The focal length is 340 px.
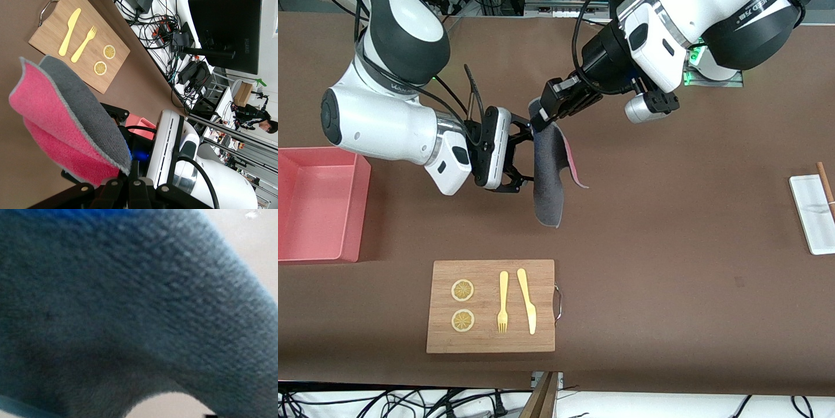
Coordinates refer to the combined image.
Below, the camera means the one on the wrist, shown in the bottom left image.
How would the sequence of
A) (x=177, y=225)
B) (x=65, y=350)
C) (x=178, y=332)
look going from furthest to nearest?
1. (x=65, y=350)
2. (x=178, y=332)
3. (x=177, y=225)

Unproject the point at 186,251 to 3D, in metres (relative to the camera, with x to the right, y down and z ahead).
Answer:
(0.012, -0.016, 0.085)

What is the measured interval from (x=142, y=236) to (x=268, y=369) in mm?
61

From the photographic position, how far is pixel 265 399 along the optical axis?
11.6 cm

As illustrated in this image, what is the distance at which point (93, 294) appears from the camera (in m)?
0.101

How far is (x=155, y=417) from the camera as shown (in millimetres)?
551

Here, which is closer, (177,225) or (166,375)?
(177,225)

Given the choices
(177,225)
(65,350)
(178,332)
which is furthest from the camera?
(65,350)

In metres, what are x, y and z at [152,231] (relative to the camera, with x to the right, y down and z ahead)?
(0.003, -0.020, 0.081)

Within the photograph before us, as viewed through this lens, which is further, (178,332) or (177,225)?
(178,332)

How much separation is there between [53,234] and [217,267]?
0.043m

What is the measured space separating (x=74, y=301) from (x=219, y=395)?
6.1 cm

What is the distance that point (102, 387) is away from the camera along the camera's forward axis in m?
0.144

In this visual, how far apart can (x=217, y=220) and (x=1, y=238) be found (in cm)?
71.0

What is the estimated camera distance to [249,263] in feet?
2.098

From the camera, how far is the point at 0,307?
0.109m

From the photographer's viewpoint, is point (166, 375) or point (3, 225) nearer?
point (3, 225)

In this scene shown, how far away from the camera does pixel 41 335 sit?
12.0 cm

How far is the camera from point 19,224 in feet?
0.280

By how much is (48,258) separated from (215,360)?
0.194 feet

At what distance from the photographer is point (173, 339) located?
10.4 cm

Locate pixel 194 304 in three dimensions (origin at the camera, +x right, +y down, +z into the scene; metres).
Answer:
(0.016, -0.003, 0.093)
